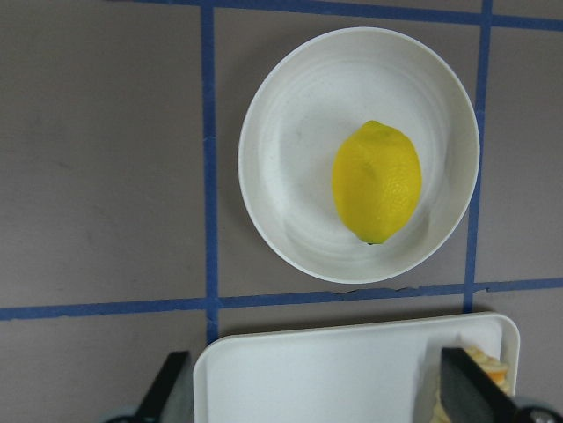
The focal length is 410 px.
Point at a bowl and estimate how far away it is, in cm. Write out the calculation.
Pixel: (350, 77)
Endpoints: (358, 27), (358, 283)
Span in the image = 283 - 27 = 256 px
True span ≈ 19.8 cm
Depth = focal length · true span / span in the image = 410 · 19.8 / 256 = 31.7 cm
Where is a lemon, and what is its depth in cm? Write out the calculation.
Pixel: (376, 167)
Endpoints: (340, 217), (412, 144)
Span in the image = √((412 - 340)² + (217 - 144)²) = 103 px
True span ≈ 7.4 cm
Depth = focal length · true span / span in the image = 410 · 7.4 / 103 = 29.5 cm
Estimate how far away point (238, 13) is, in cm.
31.1
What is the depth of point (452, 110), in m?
0.34
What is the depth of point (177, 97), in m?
0.31
